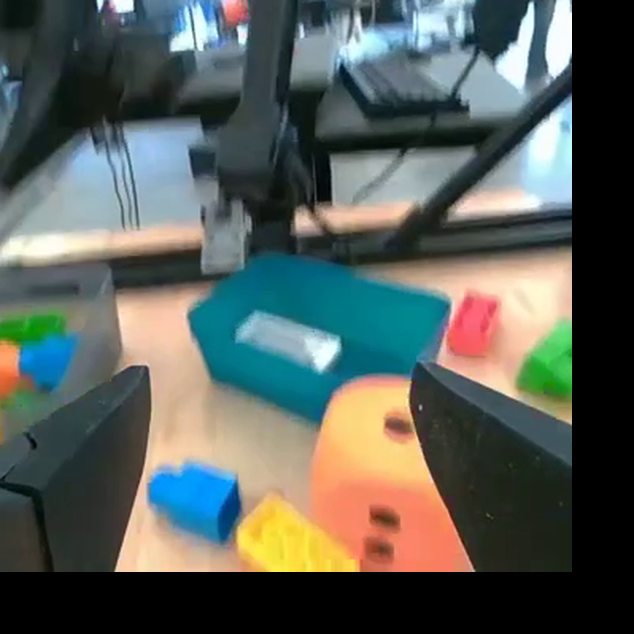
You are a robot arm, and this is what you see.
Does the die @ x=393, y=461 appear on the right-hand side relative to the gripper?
yes
